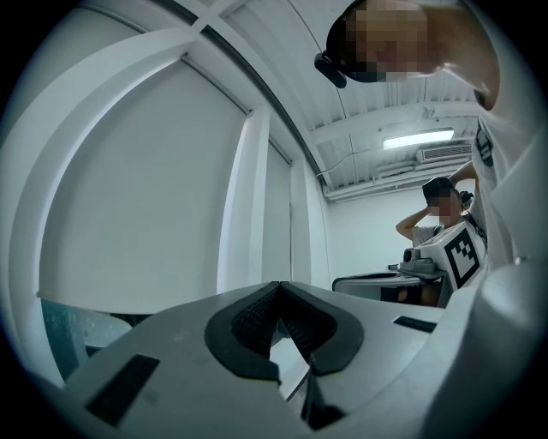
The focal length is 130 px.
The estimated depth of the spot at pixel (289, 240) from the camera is 1.32 m.
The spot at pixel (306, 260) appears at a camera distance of 1.20 m.
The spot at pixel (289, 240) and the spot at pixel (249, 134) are 1.03 m apart.
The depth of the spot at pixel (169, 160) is 0.45 m.
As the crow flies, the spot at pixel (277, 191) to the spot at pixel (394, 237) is 2.35 m.
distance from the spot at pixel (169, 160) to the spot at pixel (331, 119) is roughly 1.71 m
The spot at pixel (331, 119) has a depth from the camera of 1.27 m.
